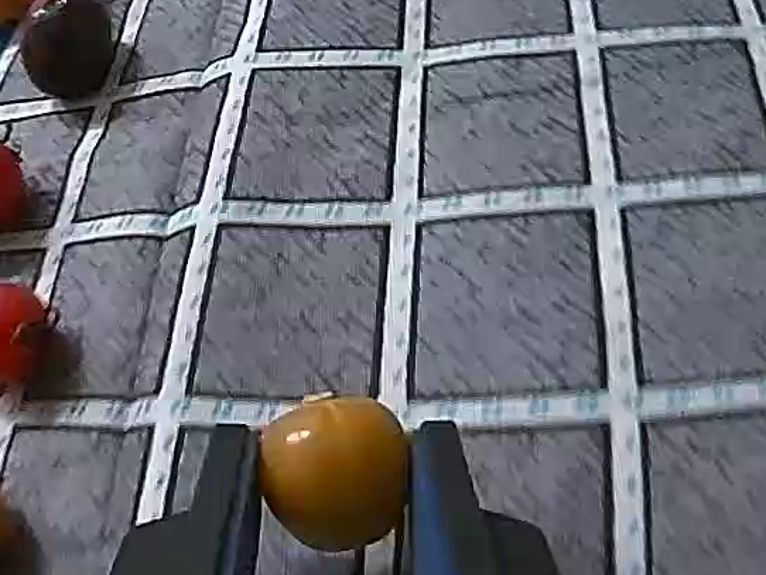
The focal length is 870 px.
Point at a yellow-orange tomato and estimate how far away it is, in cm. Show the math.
Pixel: (332, 472)
Edge pixels: (334, 394), (334, 553)
Apparent size = 553 − 394 = 159 px
Actual size ≈ 2.2 cm
Depth = focal length × actual size / apparent size = 870 × 2.2 / 159 = 12.0 cm
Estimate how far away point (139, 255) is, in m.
0.178
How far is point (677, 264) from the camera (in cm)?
14.8
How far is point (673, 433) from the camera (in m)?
0.130
